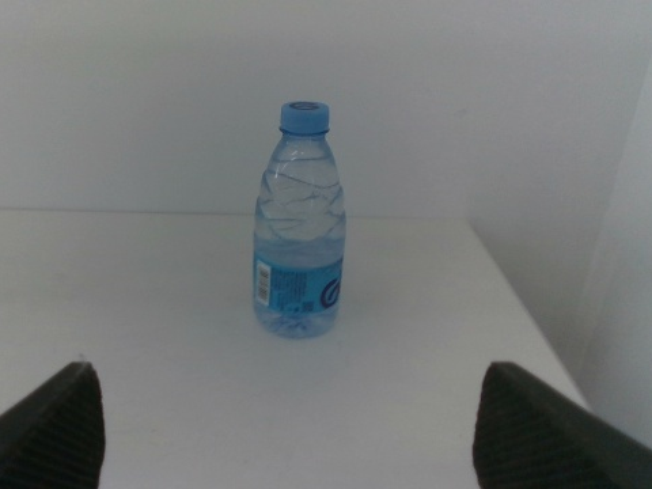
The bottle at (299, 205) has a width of 6.3 cm.
